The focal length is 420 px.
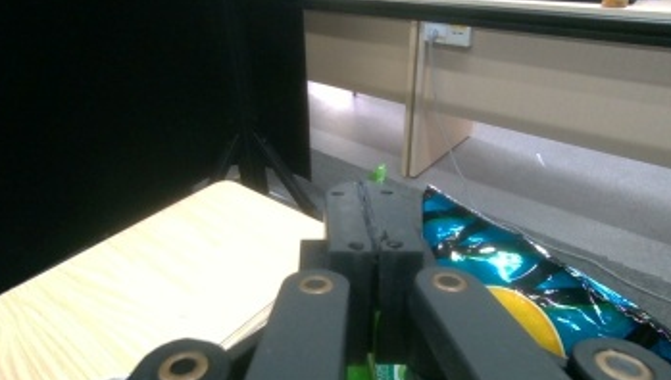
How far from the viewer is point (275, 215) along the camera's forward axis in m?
0.555

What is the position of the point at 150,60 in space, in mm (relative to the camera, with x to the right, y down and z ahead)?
(-557, -392, 1237)

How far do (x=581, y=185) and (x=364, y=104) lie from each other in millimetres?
1266

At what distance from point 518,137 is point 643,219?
719 mm

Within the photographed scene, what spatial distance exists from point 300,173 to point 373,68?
1.741ft

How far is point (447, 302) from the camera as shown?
0.218 feet

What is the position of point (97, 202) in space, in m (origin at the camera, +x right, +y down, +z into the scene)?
(-0.720, 0.038, 1.232)

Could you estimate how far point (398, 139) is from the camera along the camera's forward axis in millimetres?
2166

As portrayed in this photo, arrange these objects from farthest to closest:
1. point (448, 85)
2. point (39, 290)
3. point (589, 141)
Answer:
point (448, 85), point (589, 141), point (39, 290)

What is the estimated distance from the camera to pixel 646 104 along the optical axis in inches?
47.14

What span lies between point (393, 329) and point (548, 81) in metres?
1.460

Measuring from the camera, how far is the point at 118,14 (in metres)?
1.133

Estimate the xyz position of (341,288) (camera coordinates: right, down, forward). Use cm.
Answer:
(0.1, 1.6, 6.8)

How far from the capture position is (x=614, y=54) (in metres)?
1.192

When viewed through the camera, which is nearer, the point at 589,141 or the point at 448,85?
the point at 589,141

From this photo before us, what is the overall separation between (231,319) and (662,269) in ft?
4.897

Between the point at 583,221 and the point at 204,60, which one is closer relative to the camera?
the point at 204,60

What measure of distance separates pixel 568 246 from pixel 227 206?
1.311m

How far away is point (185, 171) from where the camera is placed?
144.4 cm

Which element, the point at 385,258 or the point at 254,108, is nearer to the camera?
the point at 385,258

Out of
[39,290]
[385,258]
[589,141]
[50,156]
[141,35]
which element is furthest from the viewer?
[589,141]

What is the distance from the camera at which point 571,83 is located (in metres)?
1.293

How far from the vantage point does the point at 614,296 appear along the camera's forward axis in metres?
0.168
